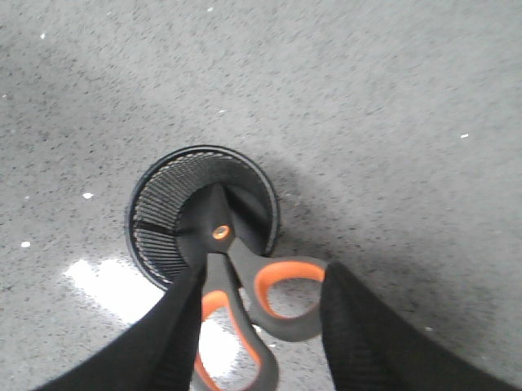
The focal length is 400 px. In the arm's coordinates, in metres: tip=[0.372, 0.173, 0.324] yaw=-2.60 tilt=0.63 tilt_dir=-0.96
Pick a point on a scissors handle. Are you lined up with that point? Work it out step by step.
Scissors handle: at (258, 272)
Spot straight below the gripper: (274, 295)
Offset right in the image ~ -0.007 m
Offset up in the image ~ 0.011 m
Image right, in the arm's axes = (cos(yaw), sin(yaw)) = (cos(-2.60), sin(-2.60)) = (-0.857, -0.516)
Image up, in the arm's axes = (-sin(yaw), cos(yaw)) = (0.516, -0.857)
Move = offset right * image right + offset up * image up = -0.007 * (-0.857, -0.516) + 0.011 * (0.516, -0.857) = (0.012, -0.006) m
New position = tip + move = (0.372, 0.173) + (0.012, -0.006) = (0.384, 0.167) m
Distance to move = sqrt(0.012**2 + (-0.006)**2) = 0.013 m
Lined up (within 0.02 m)? 0.013 < 0.02, so yes
